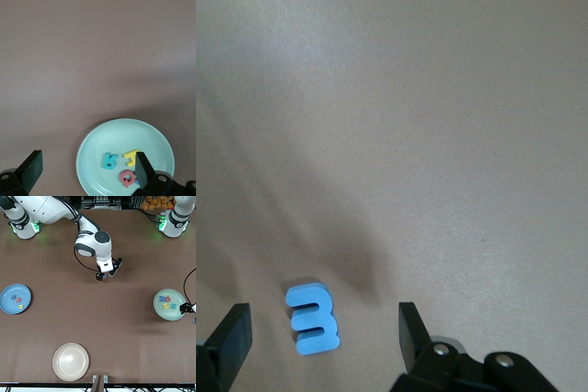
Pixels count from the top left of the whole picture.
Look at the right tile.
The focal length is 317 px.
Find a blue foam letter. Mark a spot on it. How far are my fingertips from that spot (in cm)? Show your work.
Where the fingertips would meet: at (324, 312), depth ~ 16.4 cm
Blue foam letter: at (312, 318), depth ~ 17.1 cm
Forward = object depth - fingertip depth = 17.1 - 16.4 = 0.7 cm
Right of the fingertips ~ -0.7 cm
Down from the fingertips ~ 0.6 cm
Distance = sqrt(forward**2 + right**2 + down**2) = sqrt(0.7**2 + (-0.7)**2 + 0.6**2) = 1.2 cm
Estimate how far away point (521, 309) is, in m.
0.184
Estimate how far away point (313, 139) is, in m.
0.173
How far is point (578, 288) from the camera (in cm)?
18.4
